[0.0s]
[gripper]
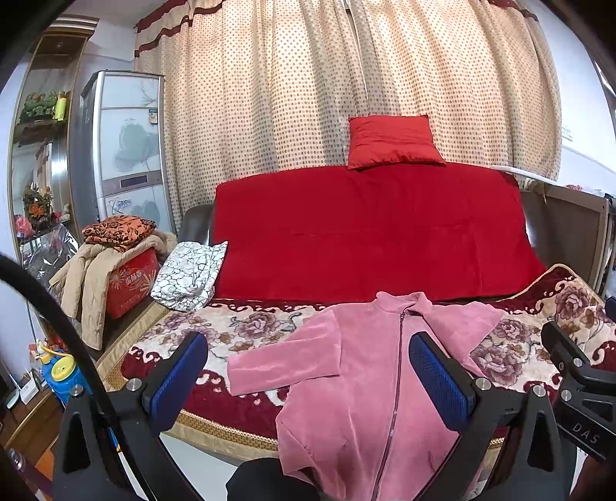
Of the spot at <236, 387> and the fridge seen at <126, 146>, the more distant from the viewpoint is the fridge seen at <126, 146>.
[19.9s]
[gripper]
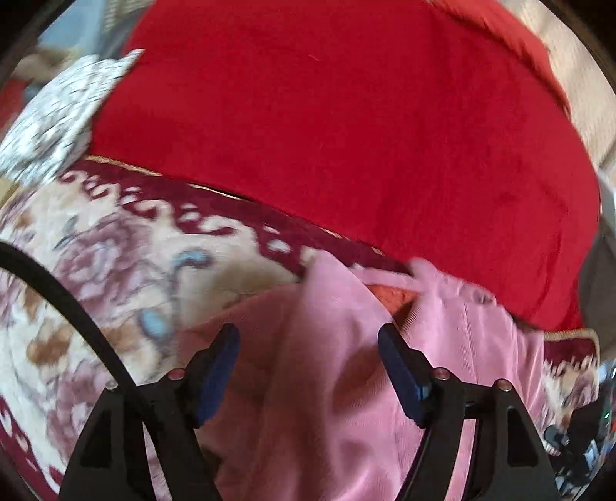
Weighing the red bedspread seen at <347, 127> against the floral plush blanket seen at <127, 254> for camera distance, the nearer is the floral plush blanket.
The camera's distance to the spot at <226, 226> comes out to 200 mm.
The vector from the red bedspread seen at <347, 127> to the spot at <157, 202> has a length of 227 mm.
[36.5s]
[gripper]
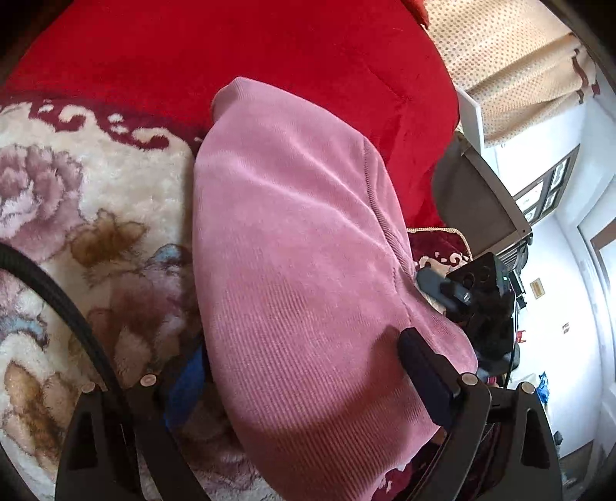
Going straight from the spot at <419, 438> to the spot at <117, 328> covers 164 mm.
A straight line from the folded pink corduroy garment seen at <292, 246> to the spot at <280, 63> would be 328 mm long.
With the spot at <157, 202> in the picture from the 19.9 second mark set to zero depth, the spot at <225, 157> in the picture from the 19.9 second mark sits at 42 mm.
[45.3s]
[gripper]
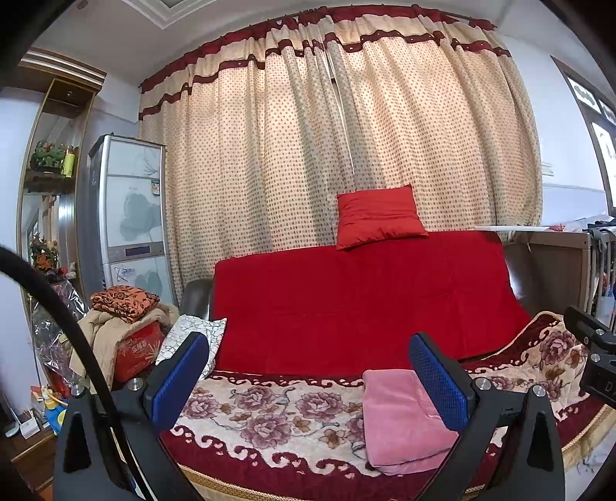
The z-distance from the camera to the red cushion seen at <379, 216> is 1027 mm.
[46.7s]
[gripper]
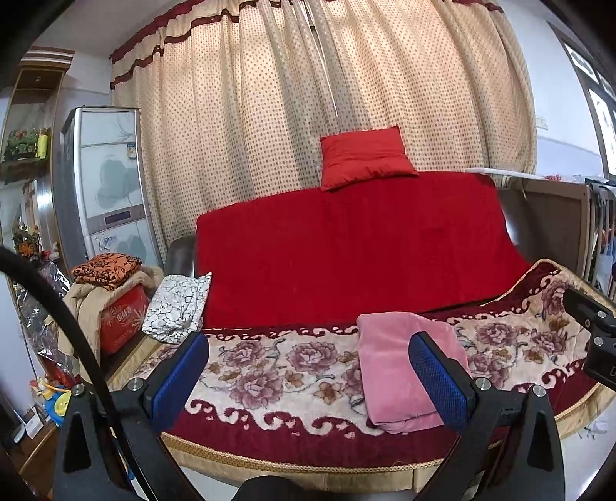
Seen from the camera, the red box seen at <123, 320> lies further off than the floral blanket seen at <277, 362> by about 95 mm.
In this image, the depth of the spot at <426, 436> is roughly 294 mm.
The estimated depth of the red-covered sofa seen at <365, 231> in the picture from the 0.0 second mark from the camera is 818 mm.
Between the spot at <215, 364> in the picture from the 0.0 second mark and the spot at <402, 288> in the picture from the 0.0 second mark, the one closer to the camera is the spot at <215, 364> in the picture from the 0.0 second mark.
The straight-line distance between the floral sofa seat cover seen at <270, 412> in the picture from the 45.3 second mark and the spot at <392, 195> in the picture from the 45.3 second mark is 1086 mm.
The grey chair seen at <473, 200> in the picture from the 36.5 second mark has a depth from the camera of 766 mm.
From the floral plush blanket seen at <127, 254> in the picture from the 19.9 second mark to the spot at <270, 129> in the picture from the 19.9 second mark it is 202 mm.
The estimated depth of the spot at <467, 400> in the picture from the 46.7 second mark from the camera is 59 mm.
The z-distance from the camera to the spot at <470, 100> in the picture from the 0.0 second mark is 740 mm.
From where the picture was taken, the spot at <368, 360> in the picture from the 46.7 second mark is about 445 mm away.
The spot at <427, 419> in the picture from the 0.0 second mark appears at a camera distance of 300 mm.
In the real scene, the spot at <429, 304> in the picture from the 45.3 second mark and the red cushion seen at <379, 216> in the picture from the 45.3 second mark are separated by 454 mm, point to point.
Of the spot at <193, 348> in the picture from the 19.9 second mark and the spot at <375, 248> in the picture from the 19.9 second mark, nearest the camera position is the spot at <193, 348> in the picture from the 19.9 second mark.
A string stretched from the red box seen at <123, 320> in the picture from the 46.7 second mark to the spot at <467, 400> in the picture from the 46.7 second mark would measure 976 mm.
